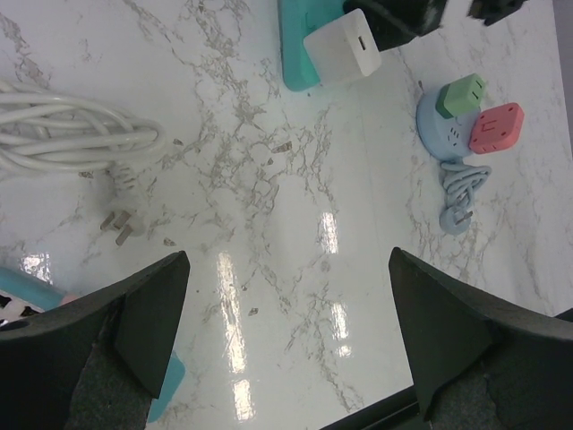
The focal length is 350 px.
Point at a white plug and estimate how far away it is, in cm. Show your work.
Location: (339, 47)
Opposite edges: (313, 64), (372, 37)
Apparent span = √((372 − 313)² + (64 − 37)²) = 65 px
Real span ≈ 6.0 cm
Depth = focal length × real span ÷ apparent span = 350 × 6.0 ÷ 65 = 32.3 cm
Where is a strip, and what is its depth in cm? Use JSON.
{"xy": [300, 54], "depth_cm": 33.8}
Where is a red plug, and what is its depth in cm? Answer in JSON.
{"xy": [494, 126], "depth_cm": 44.2}
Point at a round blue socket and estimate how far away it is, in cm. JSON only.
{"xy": [439, 120], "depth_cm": 44.2}
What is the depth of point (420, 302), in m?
0.114
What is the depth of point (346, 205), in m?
0.401
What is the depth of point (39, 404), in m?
0.064
